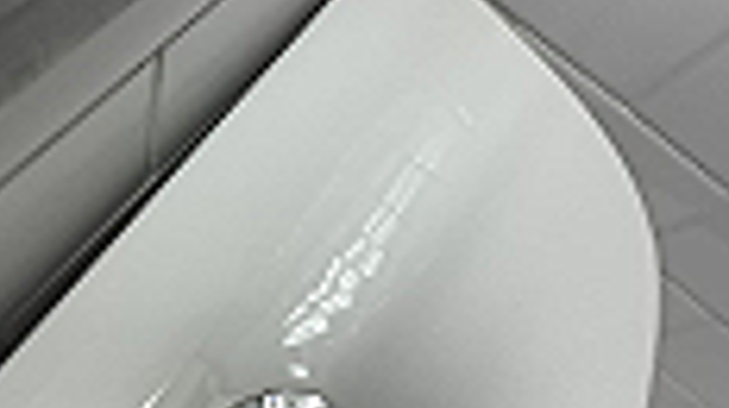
Input: i need the depth for the point at (575,279)
[a] 104 mm
[b] 227 mm
Output: [b] 227 mm
Input: i need the depth for the point at (512,3)
[a] 640 mm
[b] 323 mm
[c] 163 mm
Output: [b] 323 mm
Input: i need the depth for the point at (675,279)
[a] 389 mm
[b] 241 mm
[c] 149 mm
Output: [a] 389 mm
Input: i need the depth for the point at (531,316)
[a] 626 mm
[b] 367 mm
[c] 215 mm
Output: [c] 215 mm
Input: i need the depth for the point at (707,335)
[a] 864 mm
[b] 406 mm
Output: [b] 406 mm
